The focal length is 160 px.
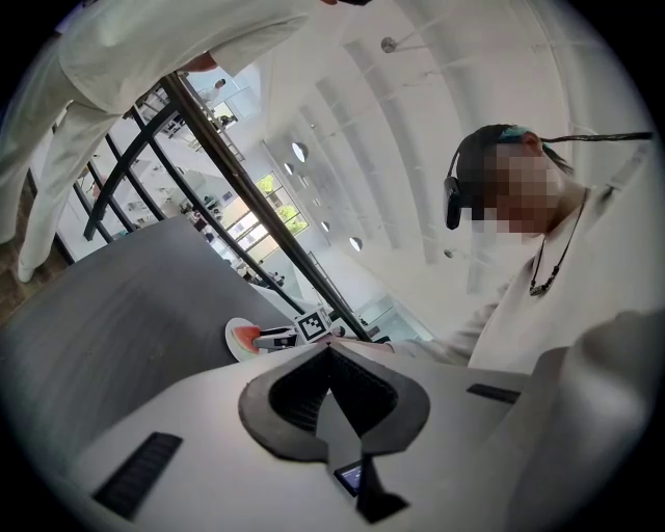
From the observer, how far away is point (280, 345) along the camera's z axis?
0.341 meters

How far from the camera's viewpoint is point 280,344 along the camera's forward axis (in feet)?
1.117

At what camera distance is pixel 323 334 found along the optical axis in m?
0.345

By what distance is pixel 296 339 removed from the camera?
34.1 centimetres

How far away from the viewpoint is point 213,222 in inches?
22.03

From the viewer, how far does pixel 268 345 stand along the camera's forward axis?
335 millimetres
